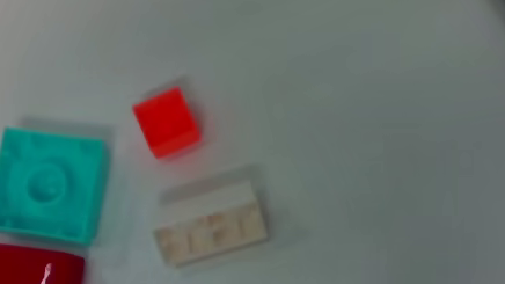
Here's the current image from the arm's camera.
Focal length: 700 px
Query: Suppose the image is a map with north at the top. Is the teal block near (x=49, y=182) north of the small red block near (x=165, y=118)?
Result: No.
Query: To slide the small red block near (x=165, y=118) toward the centre of the photo, which side of it should I push, right or left?
Result: Left.
Query: Where would you grab the teal block near (x=49, y=182), its left or right side, to pull it out toward the nearest side edge of the image?
Result: Left.
Query: In a swap of the small red block near (x=165, y=118) and the teal block near (x=49, y=182), is the teal block near (x=49, y=182)'s trip across the image toward the left or right?
Result: Right.
Query: Trimming the image from the bottom edge upward, which of the small red block near (x=165, y=118) or the teal block near (x=49, y=182) stays visible longer?
Result: The small red block.
